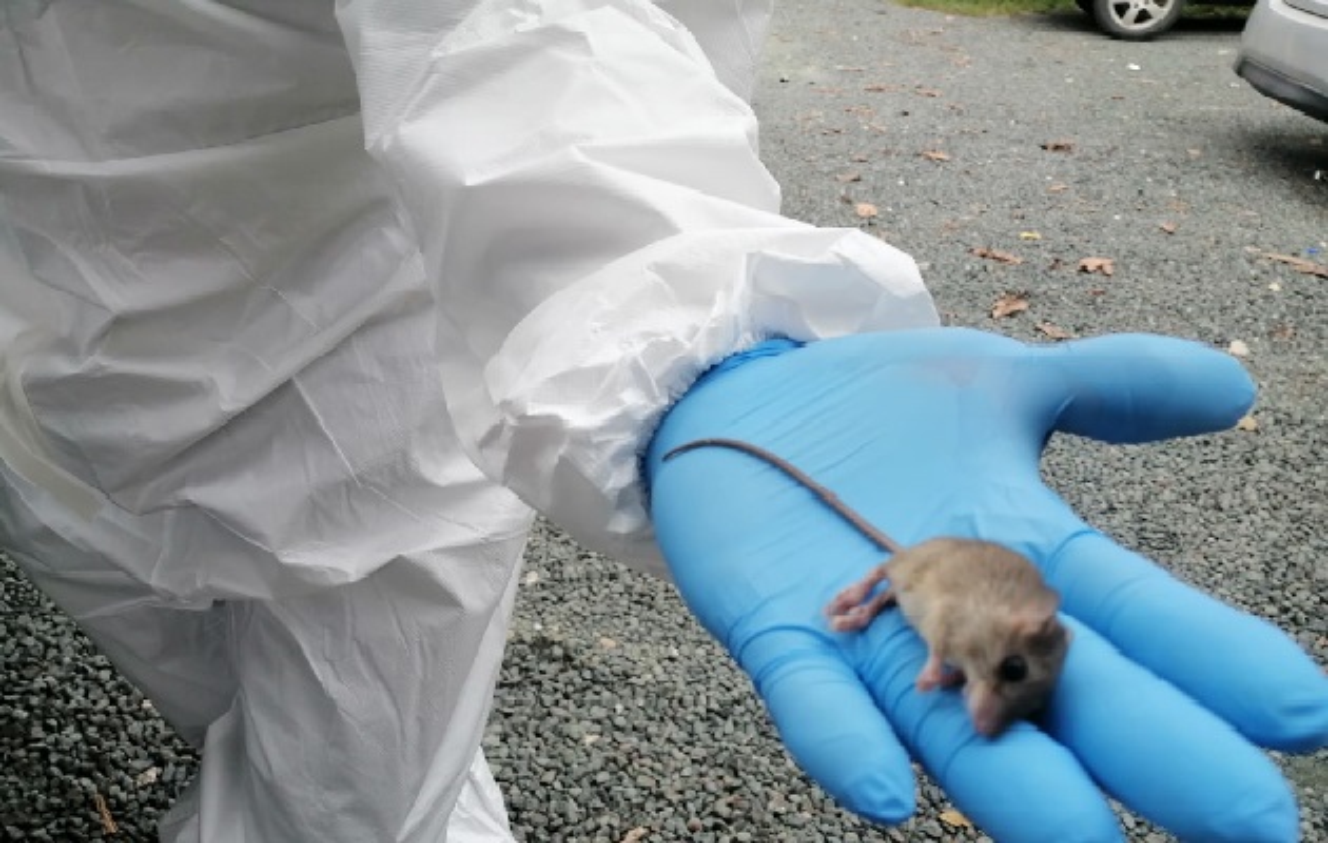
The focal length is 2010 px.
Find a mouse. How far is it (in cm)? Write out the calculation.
Position in the image: (951, 608)
Endpoints: (698, 439), (1052, 683)
Size in the image = sqrt((1052 - 698)^2 + (683 - 439)^2) = 430 px
True size ≈ 11.5 cm
Depth = focal length * true size / size in the image = 2010 * 11.5 / 430 = 53.8 cm
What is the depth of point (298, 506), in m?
0.75
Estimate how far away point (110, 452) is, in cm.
74.6
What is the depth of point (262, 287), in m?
0.73
